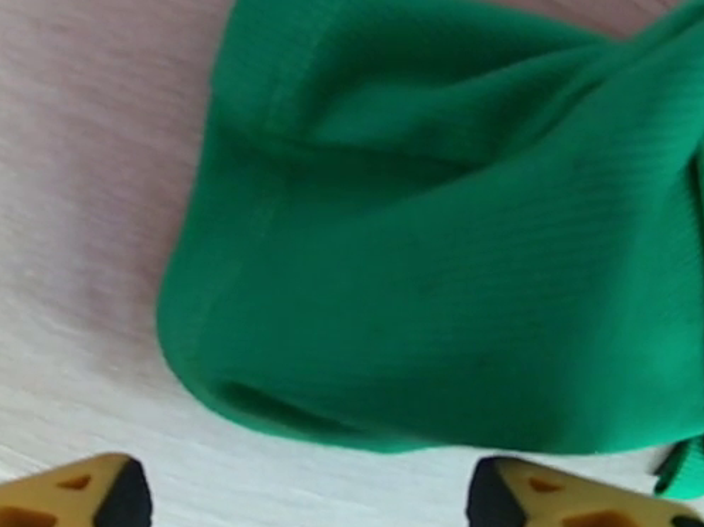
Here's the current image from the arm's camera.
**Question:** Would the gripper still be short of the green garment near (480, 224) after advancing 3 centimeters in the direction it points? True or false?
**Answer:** False.

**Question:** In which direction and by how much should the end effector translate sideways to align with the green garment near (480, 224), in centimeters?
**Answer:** right 2.6

